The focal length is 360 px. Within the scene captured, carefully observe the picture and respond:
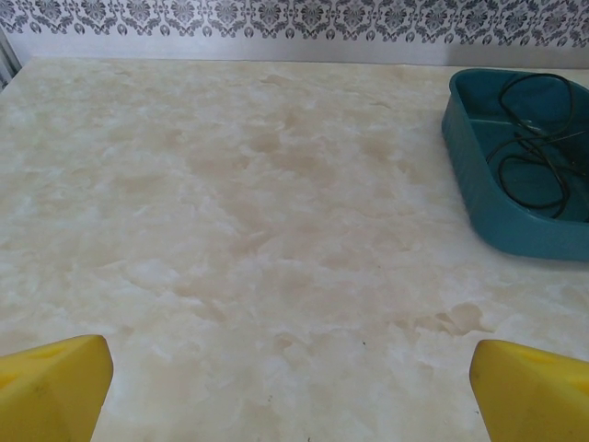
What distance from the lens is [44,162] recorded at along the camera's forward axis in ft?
1.29

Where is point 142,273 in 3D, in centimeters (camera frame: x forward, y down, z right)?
(30.9, 4.3, -12.5)

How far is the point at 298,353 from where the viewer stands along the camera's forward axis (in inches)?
10.71

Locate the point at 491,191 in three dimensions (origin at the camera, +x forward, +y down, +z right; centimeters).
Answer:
(30.3, -2.7, 17.2)

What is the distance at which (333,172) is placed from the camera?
1.314ft

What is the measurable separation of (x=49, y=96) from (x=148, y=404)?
43.1 cm

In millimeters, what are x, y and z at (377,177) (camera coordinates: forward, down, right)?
(399, -52, 98)

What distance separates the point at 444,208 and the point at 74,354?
362 millimetres

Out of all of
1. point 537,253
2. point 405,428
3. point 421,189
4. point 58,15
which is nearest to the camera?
point 405,428

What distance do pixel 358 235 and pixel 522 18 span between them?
0.45 m

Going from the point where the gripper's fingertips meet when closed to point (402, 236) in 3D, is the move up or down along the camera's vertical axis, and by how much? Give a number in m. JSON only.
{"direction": "up", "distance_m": 0.023}

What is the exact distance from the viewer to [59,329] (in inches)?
10.86

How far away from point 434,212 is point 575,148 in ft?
0.66

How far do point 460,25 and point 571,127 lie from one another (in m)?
0.22

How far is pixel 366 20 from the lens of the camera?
1.691 ft

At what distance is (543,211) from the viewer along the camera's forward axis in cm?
37.1

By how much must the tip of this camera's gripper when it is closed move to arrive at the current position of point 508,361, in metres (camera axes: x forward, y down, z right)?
(-0.014, -0.004, 0.048)

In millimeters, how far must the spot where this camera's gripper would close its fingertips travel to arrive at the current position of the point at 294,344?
191

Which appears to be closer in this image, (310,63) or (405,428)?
(405,428)

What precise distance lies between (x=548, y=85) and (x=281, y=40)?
35.5cm

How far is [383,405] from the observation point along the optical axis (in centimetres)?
25.1

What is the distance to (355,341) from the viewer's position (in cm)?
28.0

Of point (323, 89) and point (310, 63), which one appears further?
point (310, 63)

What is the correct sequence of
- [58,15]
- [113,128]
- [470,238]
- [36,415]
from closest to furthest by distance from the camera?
[36,415] < [470,238] < [113,128] < [58,15]

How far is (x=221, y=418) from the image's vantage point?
242mm

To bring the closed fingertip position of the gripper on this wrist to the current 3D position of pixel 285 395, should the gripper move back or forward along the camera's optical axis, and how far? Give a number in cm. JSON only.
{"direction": "forward", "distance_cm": 15.9}

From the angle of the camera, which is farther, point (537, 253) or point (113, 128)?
point (113, 128)
